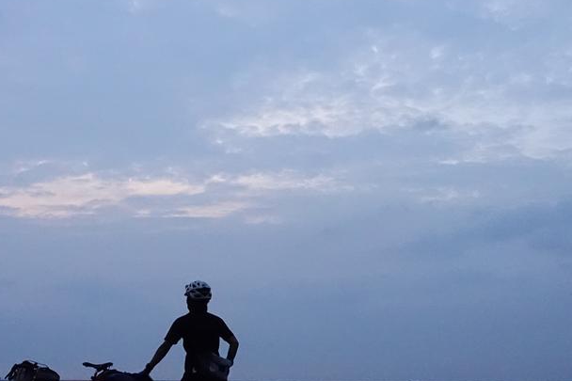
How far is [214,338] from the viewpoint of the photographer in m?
10.8

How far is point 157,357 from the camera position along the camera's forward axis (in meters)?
10.8

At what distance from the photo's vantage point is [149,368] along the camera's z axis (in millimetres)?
10767

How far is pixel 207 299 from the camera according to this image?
1096 centimetres

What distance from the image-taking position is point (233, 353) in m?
10.9
